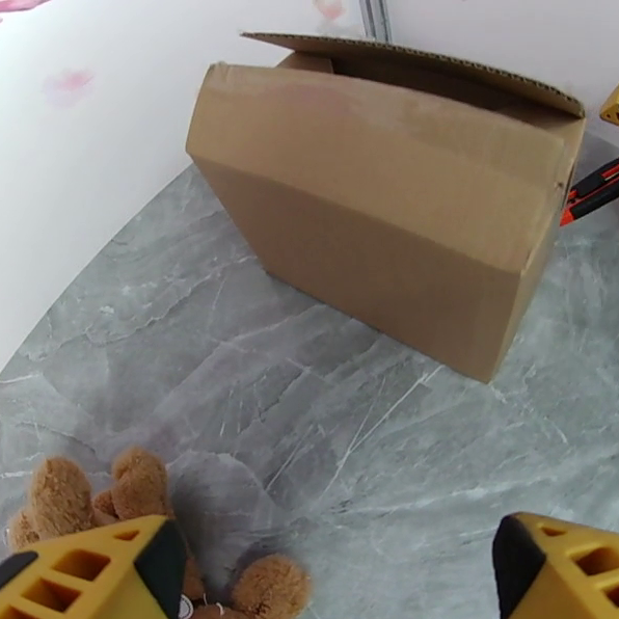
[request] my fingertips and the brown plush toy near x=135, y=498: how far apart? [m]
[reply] 0.253 m
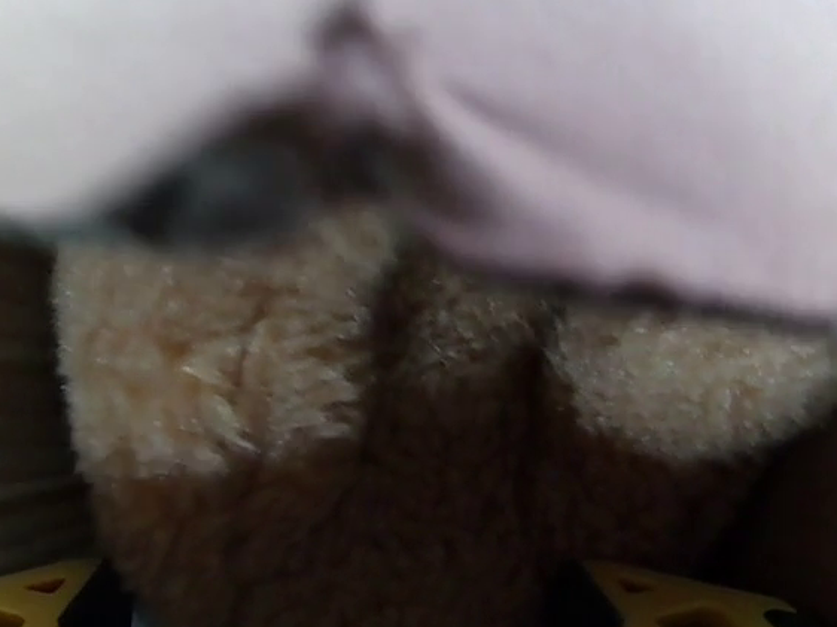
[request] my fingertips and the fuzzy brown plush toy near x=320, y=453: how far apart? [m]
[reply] 0.033 m
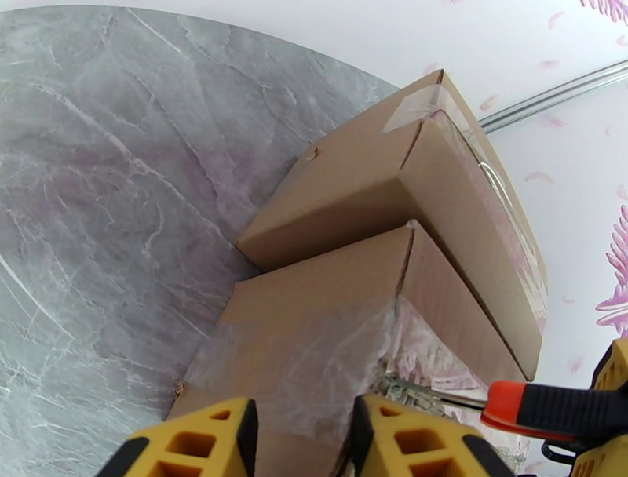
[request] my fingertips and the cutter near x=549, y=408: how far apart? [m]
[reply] 0.071 m
